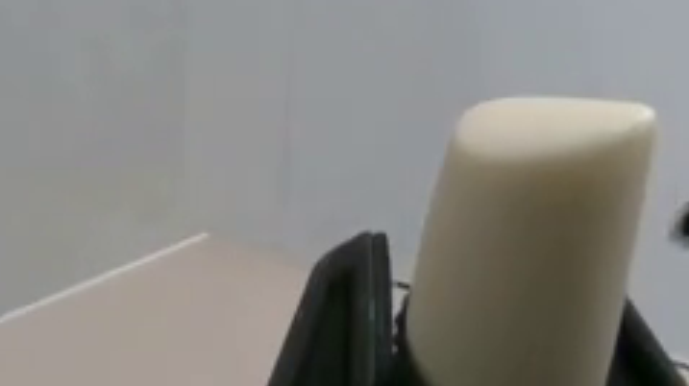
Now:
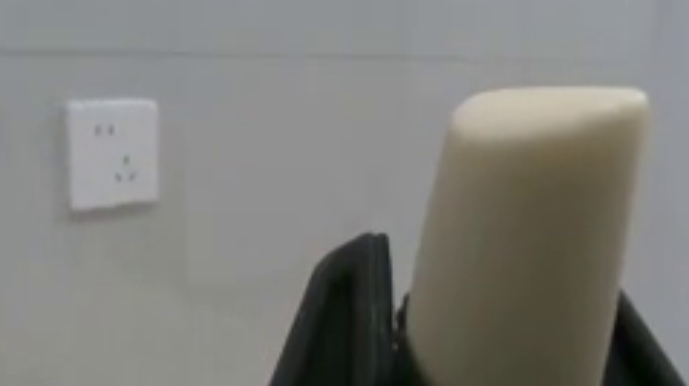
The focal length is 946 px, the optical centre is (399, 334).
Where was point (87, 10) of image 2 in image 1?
out of view
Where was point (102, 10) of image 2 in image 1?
out of view
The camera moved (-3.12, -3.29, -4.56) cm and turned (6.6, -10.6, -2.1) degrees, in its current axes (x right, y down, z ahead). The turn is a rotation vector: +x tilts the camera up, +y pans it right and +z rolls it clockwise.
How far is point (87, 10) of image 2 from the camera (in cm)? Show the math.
Same point in image 1: out of view, so can't triangulate
Depth by eye ≈ 62.2 cm
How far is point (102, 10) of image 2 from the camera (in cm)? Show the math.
Same point in image 1: out of view, so can't triangulate
Depth by eye ≈ 63.0 cm
